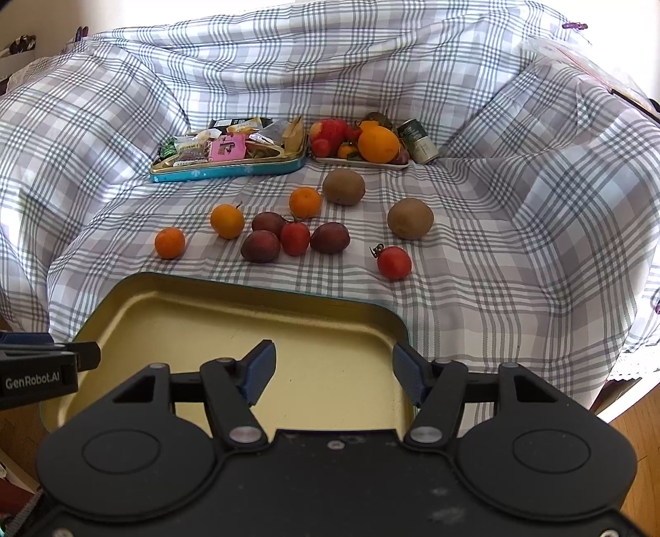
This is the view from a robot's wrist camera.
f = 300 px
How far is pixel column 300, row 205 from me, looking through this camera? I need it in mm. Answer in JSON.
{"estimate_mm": 389}
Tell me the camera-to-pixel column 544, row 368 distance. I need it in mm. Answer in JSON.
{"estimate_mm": 288}
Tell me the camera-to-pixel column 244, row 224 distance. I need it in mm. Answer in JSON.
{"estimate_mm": 392}
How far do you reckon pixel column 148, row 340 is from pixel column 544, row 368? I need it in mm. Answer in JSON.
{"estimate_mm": 436}
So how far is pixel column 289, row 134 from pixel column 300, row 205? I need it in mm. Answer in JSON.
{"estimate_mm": 214}
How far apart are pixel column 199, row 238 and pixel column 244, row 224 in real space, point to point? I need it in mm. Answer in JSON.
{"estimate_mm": 64}
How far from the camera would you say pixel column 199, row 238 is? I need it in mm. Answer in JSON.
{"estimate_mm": 368}
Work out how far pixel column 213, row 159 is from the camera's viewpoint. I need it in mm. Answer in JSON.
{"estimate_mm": 490}
